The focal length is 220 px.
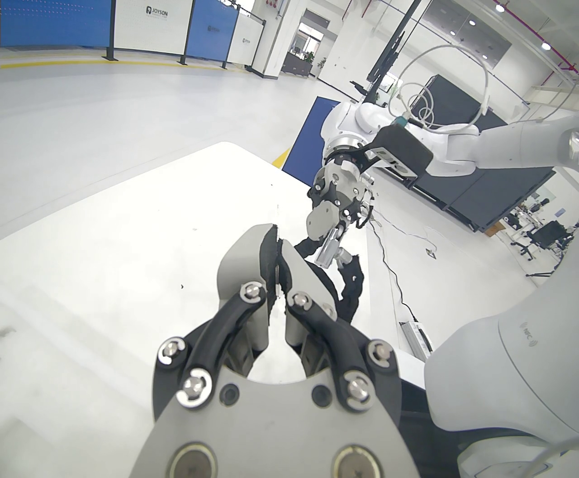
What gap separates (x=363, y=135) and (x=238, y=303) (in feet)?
1.27

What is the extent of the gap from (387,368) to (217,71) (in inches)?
219.22

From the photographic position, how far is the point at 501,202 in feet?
11.46

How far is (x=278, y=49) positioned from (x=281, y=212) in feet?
20.73

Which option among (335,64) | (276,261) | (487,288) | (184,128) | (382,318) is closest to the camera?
(276,261)

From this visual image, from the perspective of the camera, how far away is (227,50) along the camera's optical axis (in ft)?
14.15

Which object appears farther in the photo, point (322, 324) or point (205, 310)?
point (205, 310)

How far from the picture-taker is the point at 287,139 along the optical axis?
3054 millimetres

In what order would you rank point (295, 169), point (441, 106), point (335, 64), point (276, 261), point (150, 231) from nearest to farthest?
point (276, 261) < point (150, 231) < point (295, 169) < point (441, 106) < point (335, 64)

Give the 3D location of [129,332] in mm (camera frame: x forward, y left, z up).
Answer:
(265, 186, -113)

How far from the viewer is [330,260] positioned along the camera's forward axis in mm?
266

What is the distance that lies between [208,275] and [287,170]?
107.3cm

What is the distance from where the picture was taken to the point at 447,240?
2962 millimetres

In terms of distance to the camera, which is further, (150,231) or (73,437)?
(150,231)

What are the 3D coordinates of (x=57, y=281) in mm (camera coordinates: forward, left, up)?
(266, 288, -51)

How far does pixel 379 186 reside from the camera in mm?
3403

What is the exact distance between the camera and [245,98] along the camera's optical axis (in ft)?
11.93

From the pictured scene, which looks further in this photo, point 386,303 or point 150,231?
point 386,303

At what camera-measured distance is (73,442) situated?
0.581 ft

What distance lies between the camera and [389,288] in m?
1.66

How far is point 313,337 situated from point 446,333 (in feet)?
6.81

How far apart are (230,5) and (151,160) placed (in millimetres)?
4336

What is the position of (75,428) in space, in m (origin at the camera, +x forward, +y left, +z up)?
(0.185, 0.196, -0.180)
